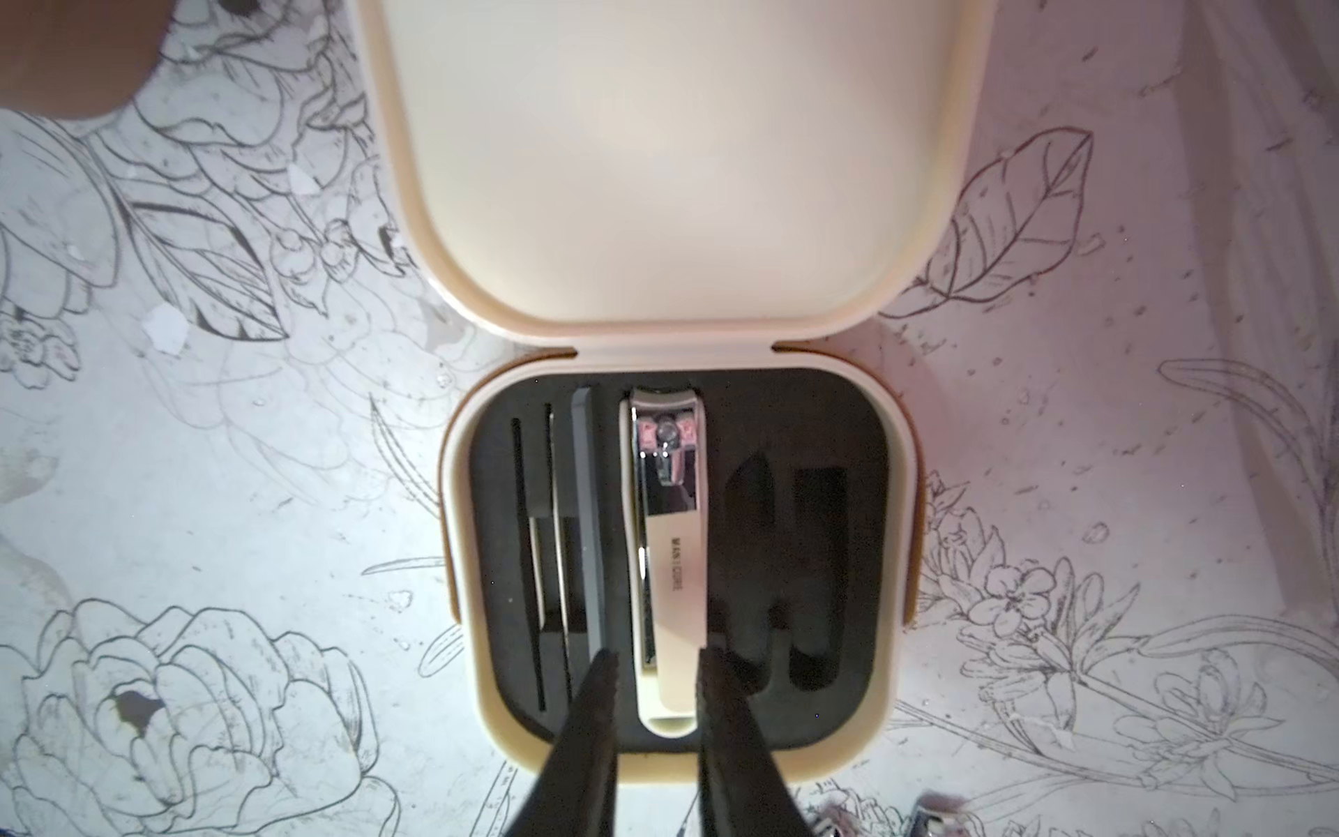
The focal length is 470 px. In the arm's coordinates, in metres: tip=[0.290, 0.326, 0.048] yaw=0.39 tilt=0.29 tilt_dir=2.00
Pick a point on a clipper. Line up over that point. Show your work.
Clipper: pixel (662, 535)
Going straight down, the gripper lands at: (663, 618)
Error right in the image ≈ 0.000 m
Error up in the image ≈ 0.021 m
Image right, in the arm's axes = (cos(yaw), sin(yaw)) = (cos(0.39), sin(0.39)) = (0.925, 0.380)
Image up, in the arm's axes = (-sin(yaw), cos(yaw)) = (-0.380, 0.925)
Move = error right × image right + error up × image up = 0.000 × (0.925, 0.380) + 0.021 × (-0.380, 0.925) = (-0.008, 0.019) m
Goal = tip + move = (0.290, 0.326) + (-0.008, 0.019) = (0.282, 0.345) m
Distance to move = √((-0.008)² + 0.019²) = 0.021 m
Lined up to begin with (within 0.02 m)? 0.021 ≥ 0.02, so no
